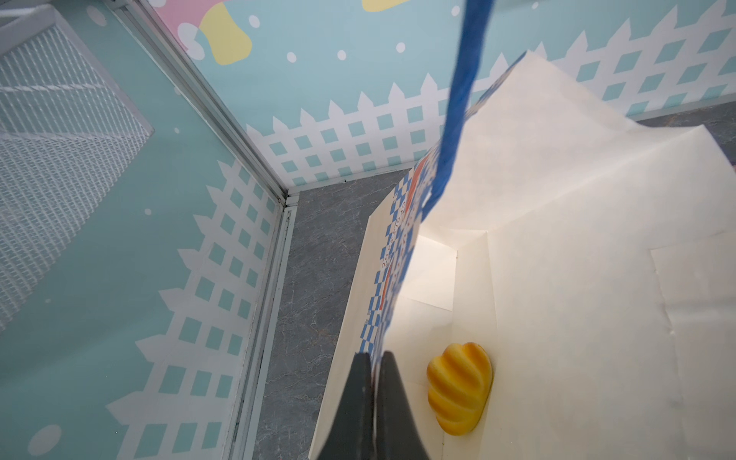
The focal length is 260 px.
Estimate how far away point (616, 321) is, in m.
0.199
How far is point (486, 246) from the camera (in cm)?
30.6
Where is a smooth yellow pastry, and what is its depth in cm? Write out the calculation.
Position in the image: (461, 371)
Edges: (428, 391), (490, 387)
Span in pixels = sqrt((490 - 428)**2 + (391 - 387)**2) = 62 px
Physical span ~ 6.2 cm
Distance from the camera = focal length * physical span / span in pixels = 260 * 6.2 / 62 = 26.0 cm
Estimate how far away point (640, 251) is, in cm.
19.2
